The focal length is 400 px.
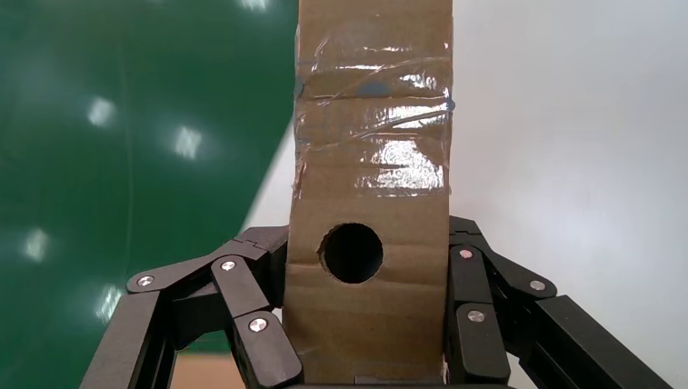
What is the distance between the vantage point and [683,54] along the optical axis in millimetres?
425

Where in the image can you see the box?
[373,172]

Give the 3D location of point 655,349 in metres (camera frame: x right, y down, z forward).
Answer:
(0.311, 0.155, 0.380)

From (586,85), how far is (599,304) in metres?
0.246

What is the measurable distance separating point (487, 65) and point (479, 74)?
1.5cm

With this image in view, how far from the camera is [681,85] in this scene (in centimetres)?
42.0

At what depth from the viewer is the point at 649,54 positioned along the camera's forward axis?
0.436 meters

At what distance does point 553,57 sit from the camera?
1.530 feet

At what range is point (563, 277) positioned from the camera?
418 millimetres

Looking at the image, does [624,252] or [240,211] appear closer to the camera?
[624,252]

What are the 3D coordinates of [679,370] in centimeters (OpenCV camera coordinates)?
(32.7, 17.2, 37.1)

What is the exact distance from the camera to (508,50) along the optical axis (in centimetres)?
48.4

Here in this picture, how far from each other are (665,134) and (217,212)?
0.552 meters

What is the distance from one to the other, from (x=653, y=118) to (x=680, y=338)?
0.231m

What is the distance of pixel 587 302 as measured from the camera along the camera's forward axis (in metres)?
0.406

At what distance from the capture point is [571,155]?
1.442 ft
